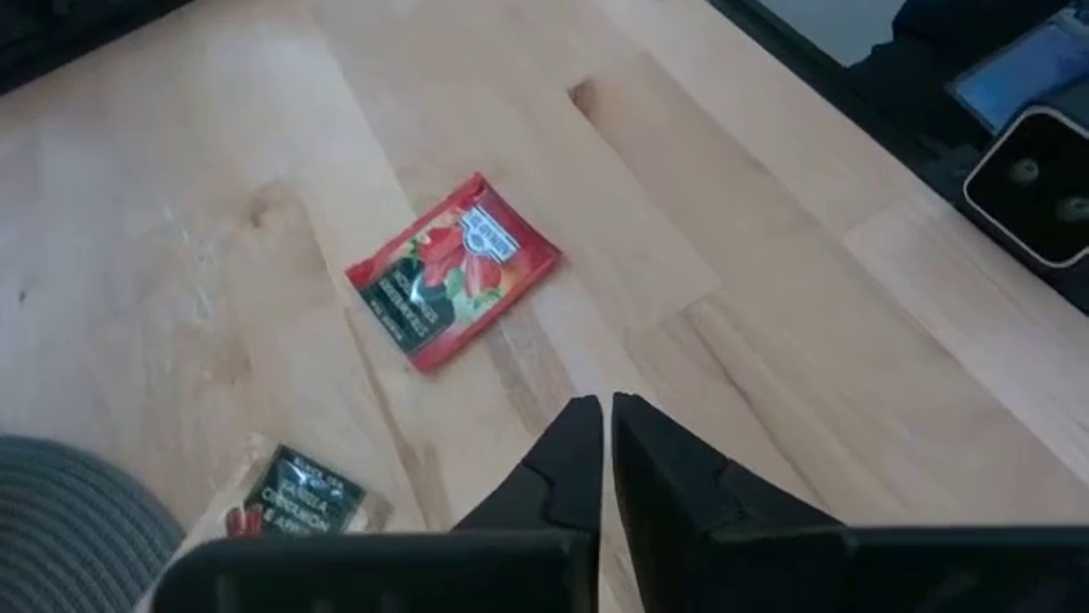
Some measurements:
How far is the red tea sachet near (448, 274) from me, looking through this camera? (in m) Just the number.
0.234
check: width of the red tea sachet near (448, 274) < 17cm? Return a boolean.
true
